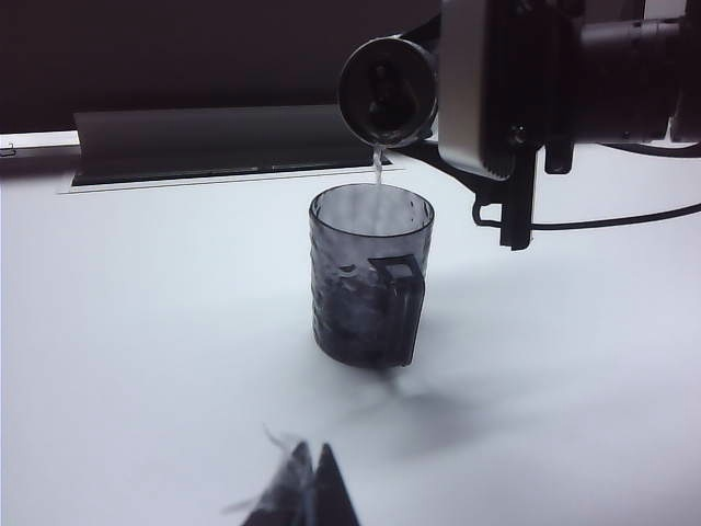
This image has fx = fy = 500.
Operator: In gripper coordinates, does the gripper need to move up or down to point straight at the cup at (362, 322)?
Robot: down
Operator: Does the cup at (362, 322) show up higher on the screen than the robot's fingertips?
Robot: yes
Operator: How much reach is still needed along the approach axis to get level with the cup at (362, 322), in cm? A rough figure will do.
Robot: 18 centimetres
